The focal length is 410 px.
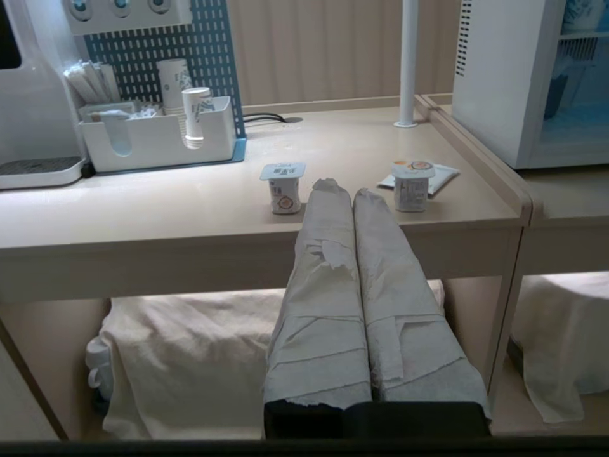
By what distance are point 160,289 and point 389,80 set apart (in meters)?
0.85

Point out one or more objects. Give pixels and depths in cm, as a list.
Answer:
- fridge [491,77]: 72.6 cm

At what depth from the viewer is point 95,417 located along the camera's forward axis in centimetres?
89.7

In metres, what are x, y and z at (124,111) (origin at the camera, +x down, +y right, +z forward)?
(-0.226, -0.347, 0.808)

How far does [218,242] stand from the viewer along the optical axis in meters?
0.58

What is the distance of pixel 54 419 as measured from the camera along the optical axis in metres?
0.79

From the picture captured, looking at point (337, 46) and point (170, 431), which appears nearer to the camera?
point (170, 431)

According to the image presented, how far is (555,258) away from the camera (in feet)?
1.95

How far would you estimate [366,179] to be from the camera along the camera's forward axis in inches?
28.09

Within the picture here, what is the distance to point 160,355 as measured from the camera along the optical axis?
2.840 feet

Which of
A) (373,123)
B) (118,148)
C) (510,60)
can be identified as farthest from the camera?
(373,123)

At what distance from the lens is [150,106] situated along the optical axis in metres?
0.83

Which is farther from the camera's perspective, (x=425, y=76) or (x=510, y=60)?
(x=425, y=76)

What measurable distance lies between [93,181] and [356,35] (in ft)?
2.44

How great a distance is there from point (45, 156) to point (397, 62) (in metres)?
0.88

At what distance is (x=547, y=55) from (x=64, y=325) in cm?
97.1

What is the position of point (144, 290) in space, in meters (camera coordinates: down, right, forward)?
(0.094, -0.241, 0.631)

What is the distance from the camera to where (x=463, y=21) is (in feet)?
2.73
